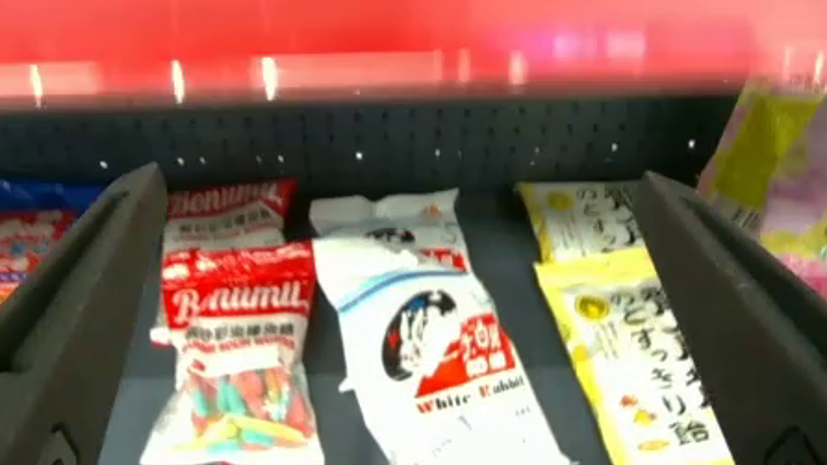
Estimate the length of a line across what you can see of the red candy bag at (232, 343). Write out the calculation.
Actual size ≈ 14.8 cm
Edges: (232, 251), (232, 464)
Size in pixels = 464 - 251 = 213 px
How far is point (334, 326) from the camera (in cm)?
44.2
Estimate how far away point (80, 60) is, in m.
0.112
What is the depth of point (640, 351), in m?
0.413
